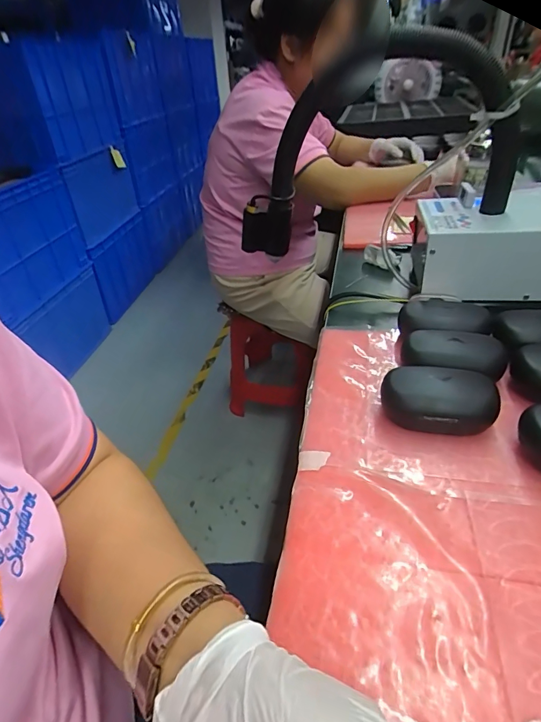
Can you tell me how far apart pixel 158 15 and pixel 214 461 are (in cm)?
227.2

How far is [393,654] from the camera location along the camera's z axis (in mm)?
213

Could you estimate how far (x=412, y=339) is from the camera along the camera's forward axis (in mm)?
387

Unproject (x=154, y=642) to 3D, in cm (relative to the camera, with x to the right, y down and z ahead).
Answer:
(-5.2, 12.7, 18.7)

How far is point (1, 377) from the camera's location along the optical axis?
21.4cm

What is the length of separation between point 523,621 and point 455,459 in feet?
0.36

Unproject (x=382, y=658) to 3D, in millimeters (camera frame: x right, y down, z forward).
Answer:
(58, 152, 212)

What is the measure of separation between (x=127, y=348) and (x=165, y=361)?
0.21 meters

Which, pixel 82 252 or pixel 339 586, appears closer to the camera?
pixel 339 586

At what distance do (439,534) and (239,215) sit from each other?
85.7 cm

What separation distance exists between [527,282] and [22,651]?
0.52m

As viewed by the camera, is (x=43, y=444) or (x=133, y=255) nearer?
(x=43, y=444)

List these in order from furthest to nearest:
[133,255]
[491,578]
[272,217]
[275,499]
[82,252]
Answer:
[133,255] → [82,252] → [275,499] → [272,217] → [491,578]

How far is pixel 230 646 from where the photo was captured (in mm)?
171

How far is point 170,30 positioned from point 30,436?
2781 mm

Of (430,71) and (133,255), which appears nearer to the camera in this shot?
(430,71)

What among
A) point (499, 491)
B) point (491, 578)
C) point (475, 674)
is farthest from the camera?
point (499, 491)

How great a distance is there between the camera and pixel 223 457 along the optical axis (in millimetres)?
1347

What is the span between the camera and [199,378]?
1.60 meters

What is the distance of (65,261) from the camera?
5.297ft

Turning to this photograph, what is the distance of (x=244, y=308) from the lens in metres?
1.12

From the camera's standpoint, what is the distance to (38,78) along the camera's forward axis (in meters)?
1.41

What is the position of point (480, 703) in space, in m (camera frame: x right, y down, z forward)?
(0.099, 0.160, 0.194)
